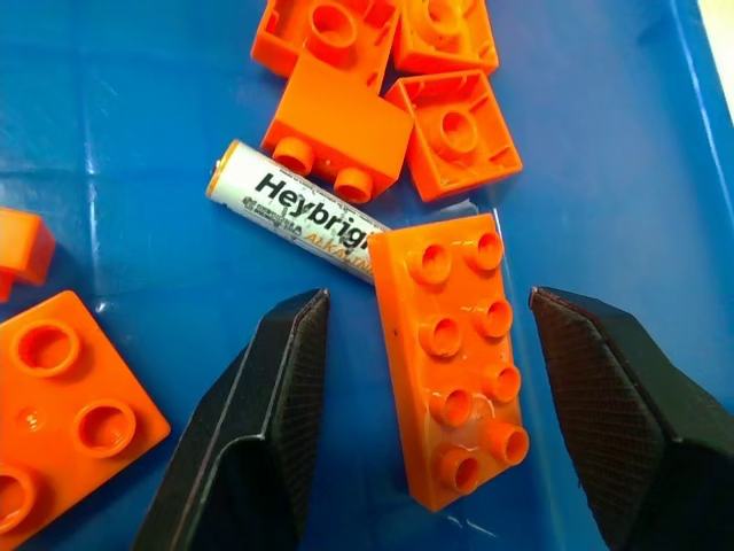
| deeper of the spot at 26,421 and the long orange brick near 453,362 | long orange brick near 453,362 |
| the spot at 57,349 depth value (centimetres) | 7.6 |
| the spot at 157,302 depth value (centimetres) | 9.3 |
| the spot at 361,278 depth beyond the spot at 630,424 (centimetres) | 4.8 |
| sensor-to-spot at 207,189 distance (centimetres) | 9.7 |
